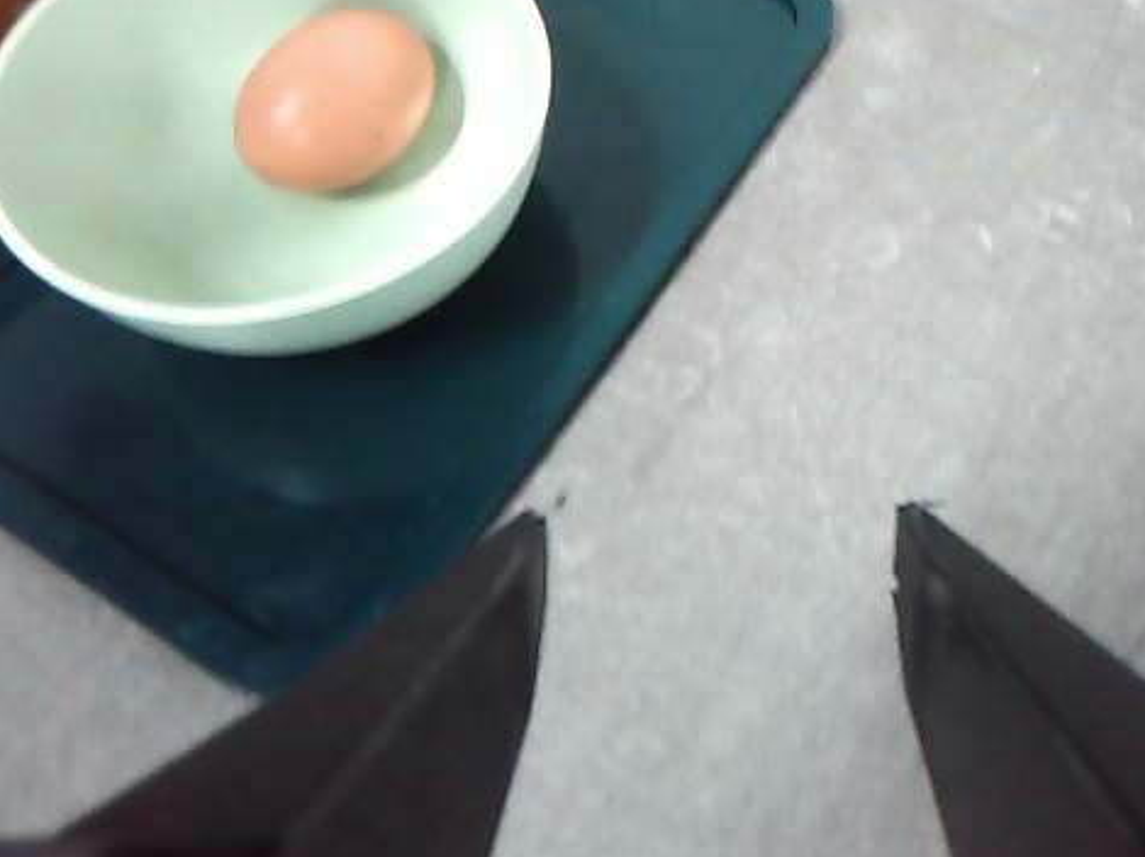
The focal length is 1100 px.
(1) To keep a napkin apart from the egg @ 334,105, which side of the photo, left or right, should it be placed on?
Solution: right
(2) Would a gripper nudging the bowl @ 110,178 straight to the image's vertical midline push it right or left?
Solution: right
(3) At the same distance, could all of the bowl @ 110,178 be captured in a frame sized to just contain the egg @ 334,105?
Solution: no
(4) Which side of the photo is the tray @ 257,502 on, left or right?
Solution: left
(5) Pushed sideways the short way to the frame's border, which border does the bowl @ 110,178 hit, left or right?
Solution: left
